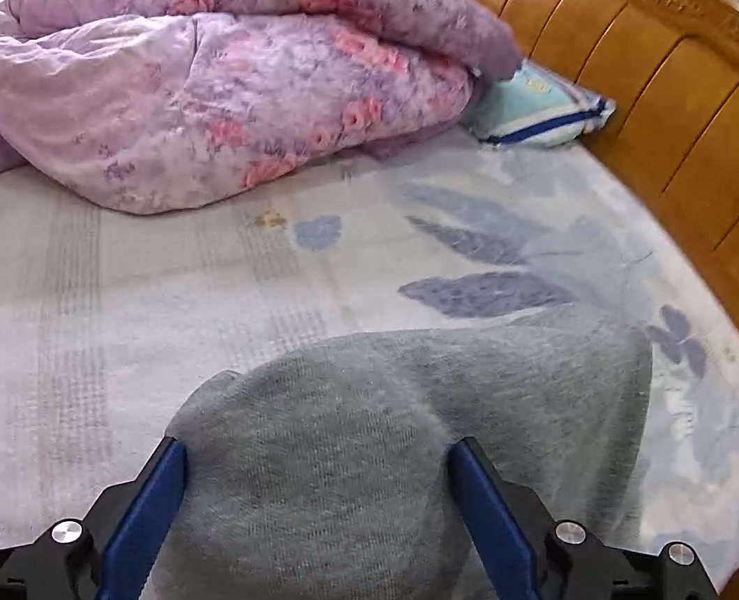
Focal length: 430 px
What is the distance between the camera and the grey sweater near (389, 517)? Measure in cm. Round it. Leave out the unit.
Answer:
9
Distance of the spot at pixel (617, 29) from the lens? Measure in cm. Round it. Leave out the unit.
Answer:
77
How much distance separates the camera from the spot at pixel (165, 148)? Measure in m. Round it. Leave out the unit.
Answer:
0.45
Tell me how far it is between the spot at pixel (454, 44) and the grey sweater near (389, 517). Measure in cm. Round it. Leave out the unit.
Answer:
72
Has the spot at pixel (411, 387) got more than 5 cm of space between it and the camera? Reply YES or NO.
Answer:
YES
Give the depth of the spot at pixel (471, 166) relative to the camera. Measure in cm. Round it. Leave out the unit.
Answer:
71
